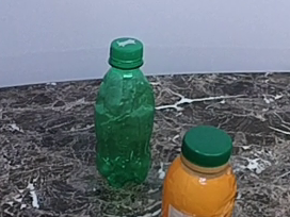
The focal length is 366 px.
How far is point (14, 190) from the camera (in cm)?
36.9
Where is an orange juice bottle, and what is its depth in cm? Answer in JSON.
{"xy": [200, 197], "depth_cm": 29.1}
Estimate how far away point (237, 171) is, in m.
0.44
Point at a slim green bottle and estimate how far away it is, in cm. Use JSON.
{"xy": [125, 117], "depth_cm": 33.2}
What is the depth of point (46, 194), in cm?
37.2
